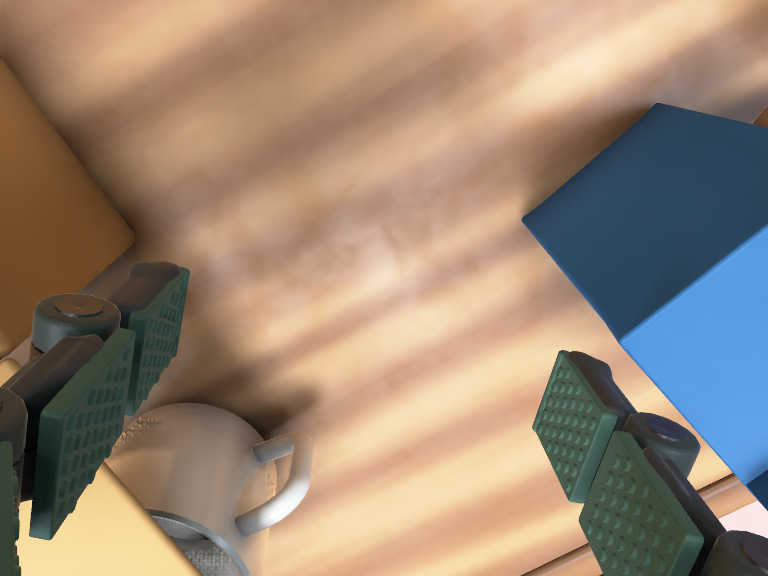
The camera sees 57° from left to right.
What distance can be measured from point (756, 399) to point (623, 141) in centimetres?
17.2

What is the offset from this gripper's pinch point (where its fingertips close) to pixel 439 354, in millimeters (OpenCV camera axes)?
(34, 15, 221)

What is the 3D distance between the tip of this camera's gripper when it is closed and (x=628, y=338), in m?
0.094

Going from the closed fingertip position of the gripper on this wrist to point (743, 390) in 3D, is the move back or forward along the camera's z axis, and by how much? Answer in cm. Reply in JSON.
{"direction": "forward", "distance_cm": 3.6}

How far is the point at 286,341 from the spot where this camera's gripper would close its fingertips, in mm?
222

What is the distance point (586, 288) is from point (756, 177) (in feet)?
0.219

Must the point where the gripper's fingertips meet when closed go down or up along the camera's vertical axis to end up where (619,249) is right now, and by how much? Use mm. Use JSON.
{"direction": "up", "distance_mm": 36}

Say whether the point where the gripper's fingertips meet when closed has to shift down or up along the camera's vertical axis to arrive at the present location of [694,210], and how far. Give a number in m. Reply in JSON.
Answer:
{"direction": "up", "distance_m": 0.049}

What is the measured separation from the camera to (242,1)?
0.329 metres

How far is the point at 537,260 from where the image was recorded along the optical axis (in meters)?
0.375

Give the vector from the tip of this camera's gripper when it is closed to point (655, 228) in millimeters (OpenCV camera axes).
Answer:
(102, -43, 86)

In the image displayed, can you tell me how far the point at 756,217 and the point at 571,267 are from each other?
7.8 cm

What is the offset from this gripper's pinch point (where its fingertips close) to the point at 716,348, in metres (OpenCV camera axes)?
(0.103, -0.004, 0.040)

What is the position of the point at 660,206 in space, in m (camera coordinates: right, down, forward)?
(0.104, -0.031, 0.266)

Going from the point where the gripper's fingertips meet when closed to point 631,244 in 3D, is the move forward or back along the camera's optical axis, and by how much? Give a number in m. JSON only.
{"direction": "forward", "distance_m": 0.090}

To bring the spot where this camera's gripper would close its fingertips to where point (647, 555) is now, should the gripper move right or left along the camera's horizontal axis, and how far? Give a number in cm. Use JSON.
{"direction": "right", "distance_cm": 5.1}

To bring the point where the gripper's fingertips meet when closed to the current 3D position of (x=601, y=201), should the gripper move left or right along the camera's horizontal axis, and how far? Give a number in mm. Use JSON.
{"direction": "right", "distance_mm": 98}

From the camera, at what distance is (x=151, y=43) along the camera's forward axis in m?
0.334

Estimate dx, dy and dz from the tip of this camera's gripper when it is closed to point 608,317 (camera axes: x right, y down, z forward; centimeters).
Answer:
(7.8, -1.2, 6.4)

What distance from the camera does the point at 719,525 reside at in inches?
4.93
